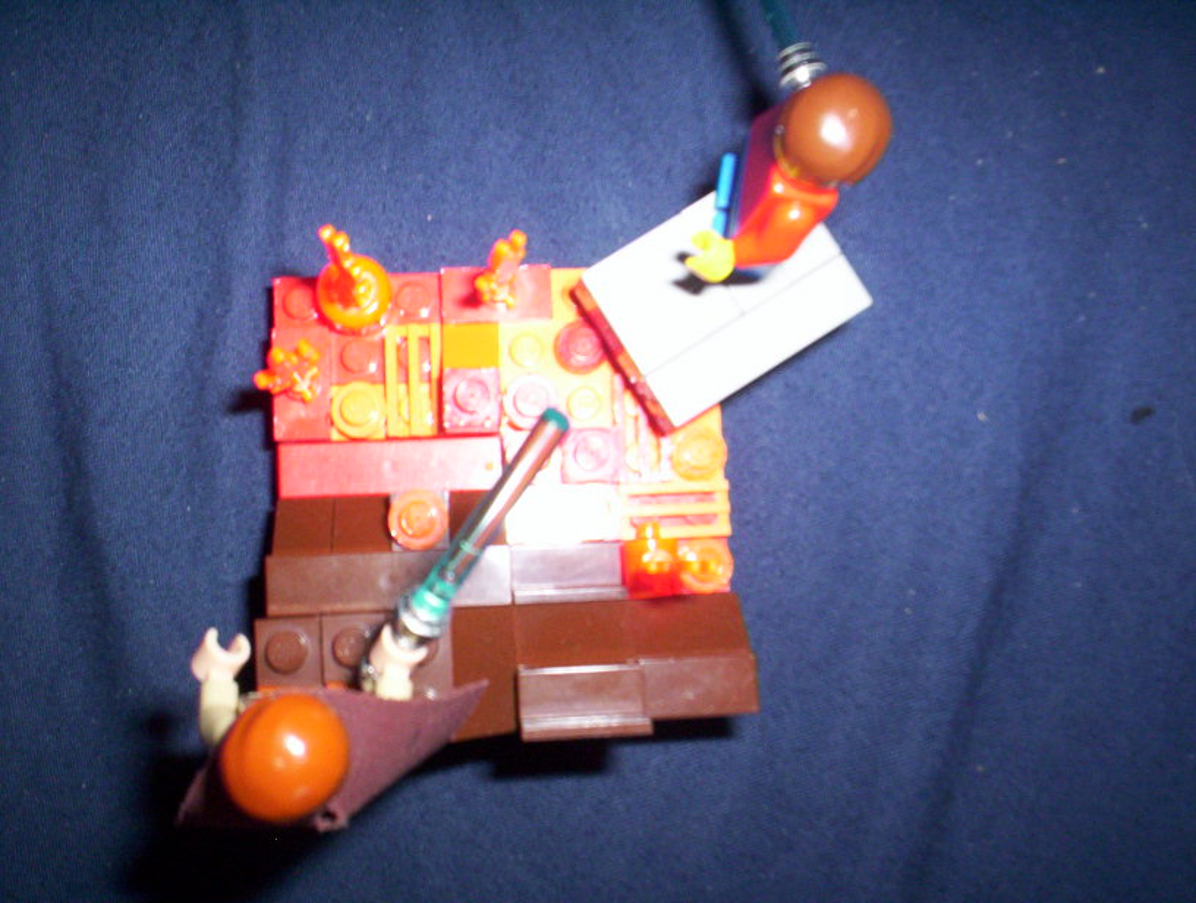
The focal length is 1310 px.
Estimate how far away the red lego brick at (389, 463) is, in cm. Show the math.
Edges: (276, 473), (502, 465)
Real span ≈ 3.3 cm
Apparent span = sqrt((502 - 276)^2 + (473 - 465)^2) = 226 px
Distance from the camera = focal length * real span / apparent span = 1310 * 3.3 / 226 = 19.1 cm
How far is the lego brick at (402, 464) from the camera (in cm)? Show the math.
Edges: (276, 472), (501, 464)
Real span ≈ 3.3 cm
Apparent span = sqrt((501 - 276)^2 + (472 - 464)^2) = 225 px
Distance from the camera = focal length * real span / apparent span = 1310 * 3.3 / 225 = 19.2 cm
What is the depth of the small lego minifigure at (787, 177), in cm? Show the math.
Edges: (872, 83), (692, 275)
Real span ≈ 3.2 cm
Apparent span = sqrt((872 - 692)^2 + (275 - 83)^2) = 263 px
Distance from the camera = focal length * real span / apparent span = 1310 * 3.2 / 263 = 15.9 cm
